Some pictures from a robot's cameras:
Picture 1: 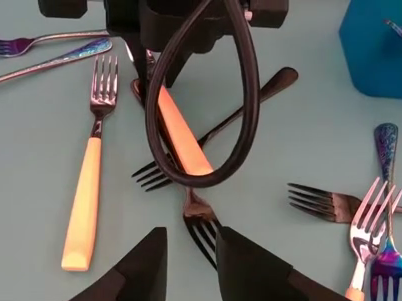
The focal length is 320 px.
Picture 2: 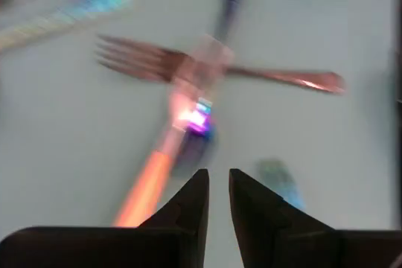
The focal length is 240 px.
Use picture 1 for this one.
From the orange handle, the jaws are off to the right as seen in the photo.
